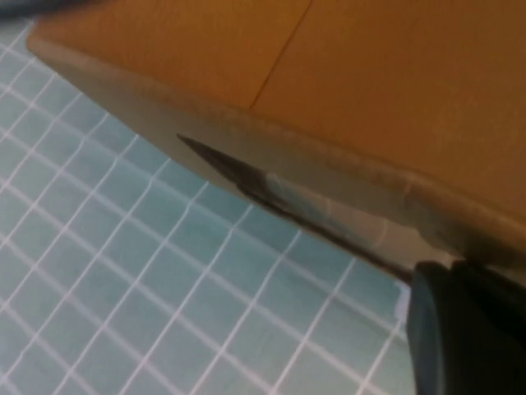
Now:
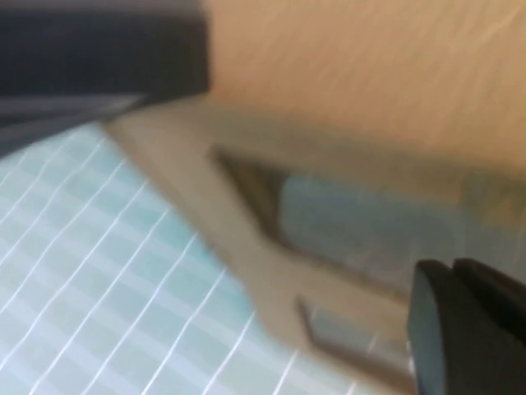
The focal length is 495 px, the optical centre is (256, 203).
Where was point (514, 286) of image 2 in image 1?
on the gripper
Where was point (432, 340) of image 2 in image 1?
on the gripper
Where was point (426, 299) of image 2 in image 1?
on the gripper
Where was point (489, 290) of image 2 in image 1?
on the gripper
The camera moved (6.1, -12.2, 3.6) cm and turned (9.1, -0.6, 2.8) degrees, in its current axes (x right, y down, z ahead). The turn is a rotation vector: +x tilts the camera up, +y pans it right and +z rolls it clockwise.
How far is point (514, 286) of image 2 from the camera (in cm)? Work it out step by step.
In image 1: it moves with the camera, so can't triangulate
Depth by eye ≈ 9.3 cm
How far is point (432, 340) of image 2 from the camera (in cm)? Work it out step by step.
In image 1: it moves with the camera, so can't triangulate
Depth by eye ≈ 9.8 cm
